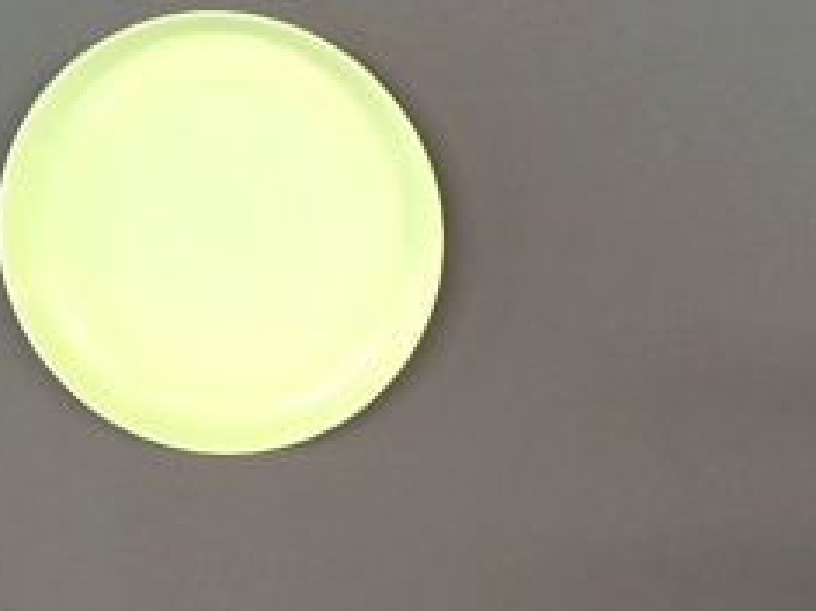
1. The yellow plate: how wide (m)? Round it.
The yellow plate: about 0.18m.
